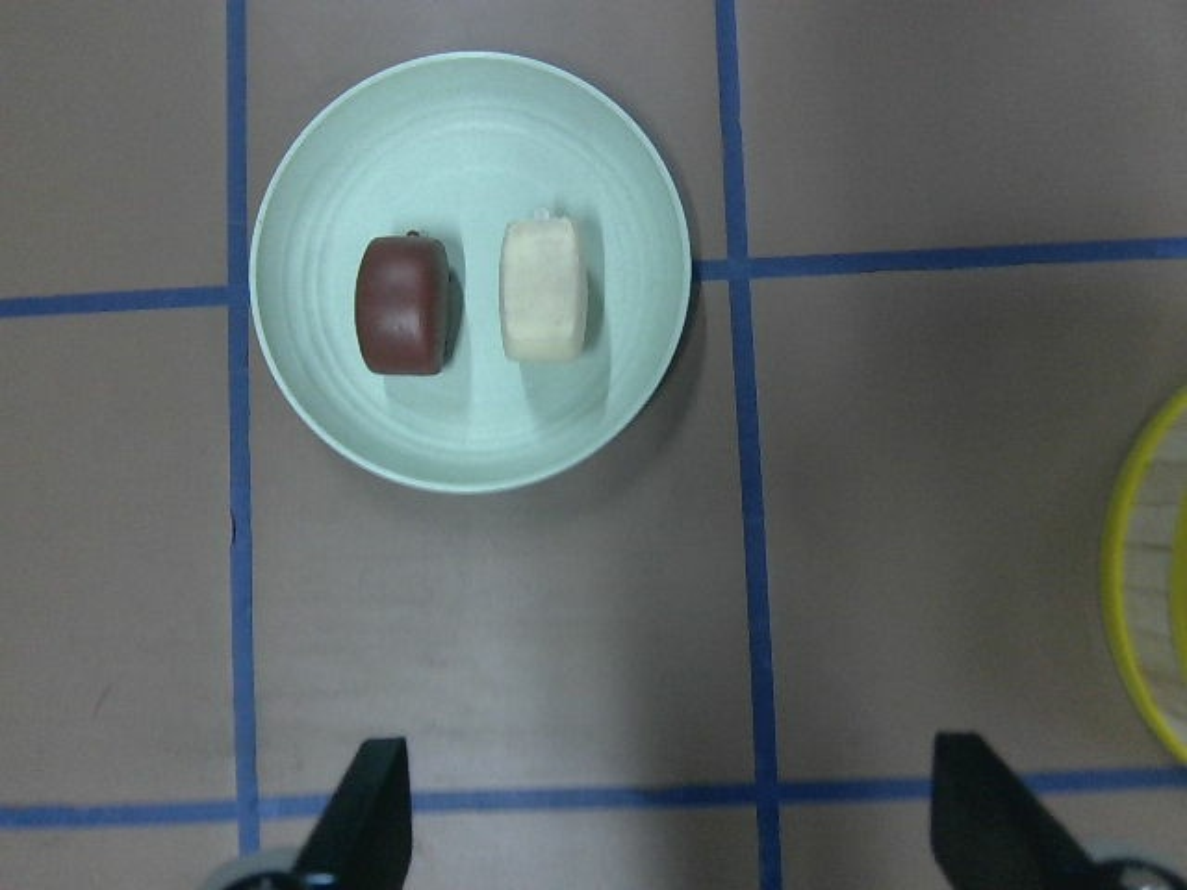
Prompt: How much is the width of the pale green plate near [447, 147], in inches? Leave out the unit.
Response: 7.9

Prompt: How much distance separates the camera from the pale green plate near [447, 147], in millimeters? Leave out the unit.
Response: 413

